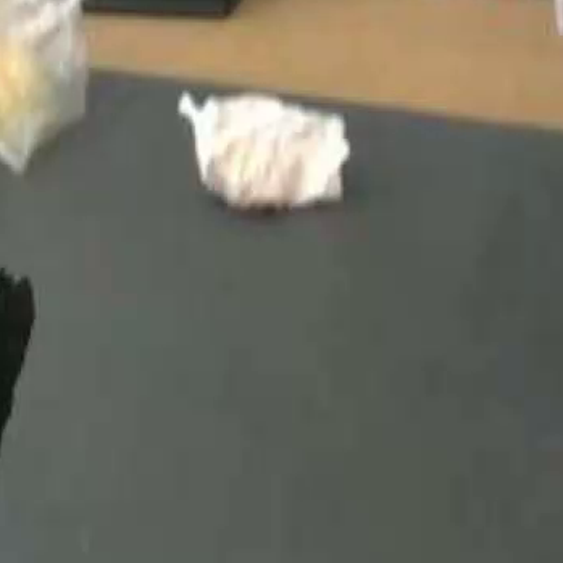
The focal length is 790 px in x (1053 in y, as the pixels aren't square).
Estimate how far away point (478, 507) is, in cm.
30.6
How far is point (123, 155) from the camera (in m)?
0.510
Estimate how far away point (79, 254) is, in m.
0.431
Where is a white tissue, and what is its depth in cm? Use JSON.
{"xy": [268, 155], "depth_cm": 45.1}
